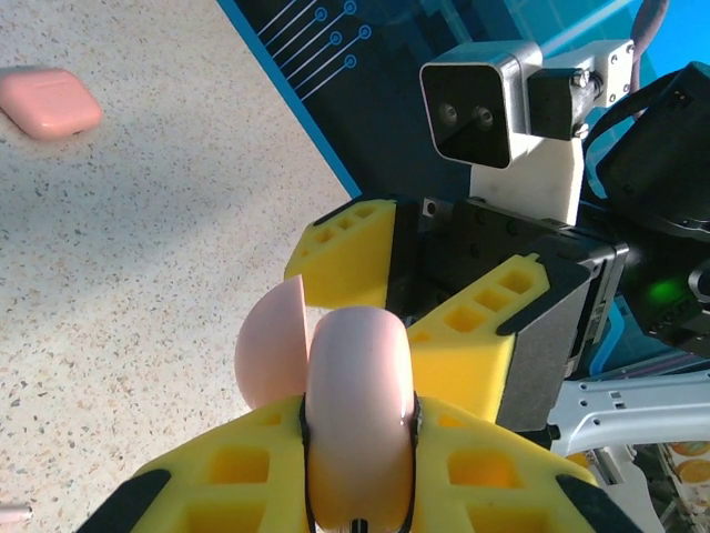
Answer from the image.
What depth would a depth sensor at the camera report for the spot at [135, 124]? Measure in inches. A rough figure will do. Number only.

14

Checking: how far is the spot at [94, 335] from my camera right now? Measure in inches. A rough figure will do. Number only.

10

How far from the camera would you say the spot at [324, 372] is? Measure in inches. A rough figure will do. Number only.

3

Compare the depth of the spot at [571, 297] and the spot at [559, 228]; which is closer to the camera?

spot at [571, 297]

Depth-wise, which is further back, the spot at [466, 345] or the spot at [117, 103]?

spot at [117, 103]

